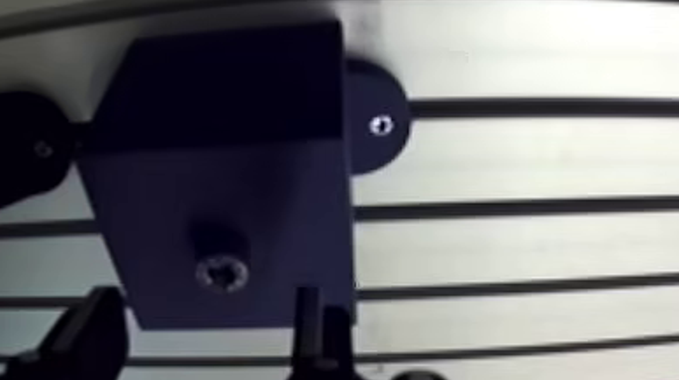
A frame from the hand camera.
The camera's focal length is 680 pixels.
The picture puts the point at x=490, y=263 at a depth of 297 millimeters.
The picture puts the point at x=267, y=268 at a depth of 200 millimeters.
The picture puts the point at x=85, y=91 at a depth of 241 millimeters.
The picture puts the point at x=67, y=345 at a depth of 137 millimeters.
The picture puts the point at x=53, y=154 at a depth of 246 millimeters.
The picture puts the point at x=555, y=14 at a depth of 220 millimeters.
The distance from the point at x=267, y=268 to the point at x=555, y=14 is 130 millimeters.
